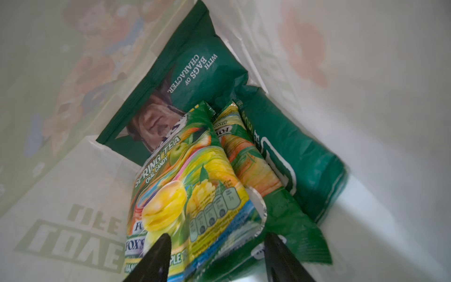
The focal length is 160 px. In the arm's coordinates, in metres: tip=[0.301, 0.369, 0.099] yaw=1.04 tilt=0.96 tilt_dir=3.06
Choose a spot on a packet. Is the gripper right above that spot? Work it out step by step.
Packet: at (191, 202)
Going straight down, the gripper lands at: (215, 242)
Error right in the image ≈ -0.021 m
Error up in the image ≈ 0.022 m
Image right, in the arm's axes = (cos(yaw), sin(yaw)) = (cos(1.04), sin(1.04)) = (0.506, 0.862)
Image up, in the arm's axes = (-sin(yaw), cos(yaw)) = (-0.862, 0.506)
Move = error right × image right + error up × image up = -0.021 × (0.506, 0.862) + 0.022 × (-0.862, 0.506) = (-0.030, -0.007) m
New position = tip + move = (0.301, 0.369) + (-0.030, -0.007) = (0.271, 0.362) m
Distance to move = √((-0.030)² + (-0.007)²) = 0.031 m
Lined up (within 0.02 m)? 0.031 ≥ 0.02, so no
